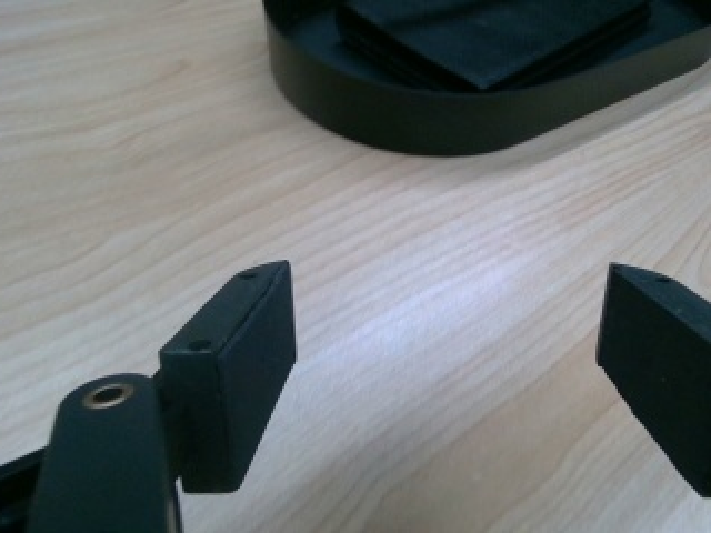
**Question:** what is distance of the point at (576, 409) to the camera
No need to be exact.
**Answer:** 0.14 m

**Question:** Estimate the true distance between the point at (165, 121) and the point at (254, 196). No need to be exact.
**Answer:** 0.06 m

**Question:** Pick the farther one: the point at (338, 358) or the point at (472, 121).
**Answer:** The point at (472, 121)

